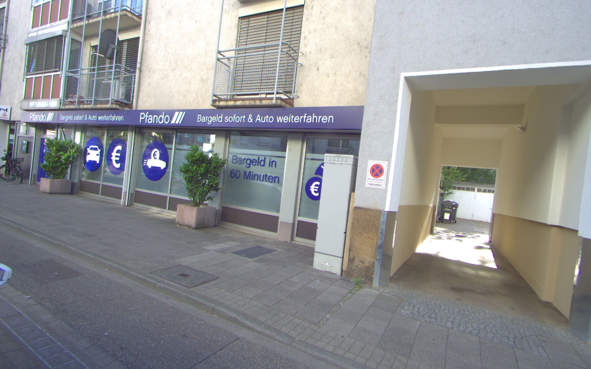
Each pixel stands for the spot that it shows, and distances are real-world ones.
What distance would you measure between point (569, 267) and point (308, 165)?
16.0 ft

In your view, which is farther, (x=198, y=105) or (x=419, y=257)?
(x=198, y=105)

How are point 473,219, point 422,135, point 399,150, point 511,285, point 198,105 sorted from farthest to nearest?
point 473,219, point 198,105, point 422,135, point 511,285, point 399,150

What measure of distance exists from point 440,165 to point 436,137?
4.04 m

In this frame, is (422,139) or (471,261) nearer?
(422,139)

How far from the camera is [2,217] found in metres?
6.52

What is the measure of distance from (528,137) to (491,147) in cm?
592

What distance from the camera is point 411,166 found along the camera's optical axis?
19.4 ft

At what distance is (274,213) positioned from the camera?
7203mm

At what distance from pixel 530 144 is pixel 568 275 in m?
3.76

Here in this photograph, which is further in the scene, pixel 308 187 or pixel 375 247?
pixel 308 187

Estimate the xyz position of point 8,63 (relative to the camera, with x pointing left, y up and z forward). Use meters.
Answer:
(13.66, 5.89, 14.36)

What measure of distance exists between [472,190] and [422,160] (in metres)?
22.3

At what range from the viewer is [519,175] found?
26.3 ft

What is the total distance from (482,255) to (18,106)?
19315mm

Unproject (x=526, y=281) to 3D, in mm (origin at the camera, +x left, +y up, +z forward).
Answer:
(-4644, -1734, 6142)

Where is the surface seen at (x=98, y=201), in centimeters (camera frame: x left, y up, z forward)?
(679, -28, 1039)

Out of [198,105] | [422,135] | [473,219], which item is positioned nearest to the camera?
[422,135]

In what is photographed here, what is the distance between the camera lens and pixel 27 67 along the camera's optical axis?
12.1 m

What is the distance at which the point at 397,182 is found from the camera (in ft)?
15.2

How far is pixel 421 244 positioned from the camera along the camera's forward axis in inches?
372

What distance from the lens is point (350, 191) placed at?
15.9 ft

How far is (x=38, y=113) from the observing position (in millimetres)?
11661
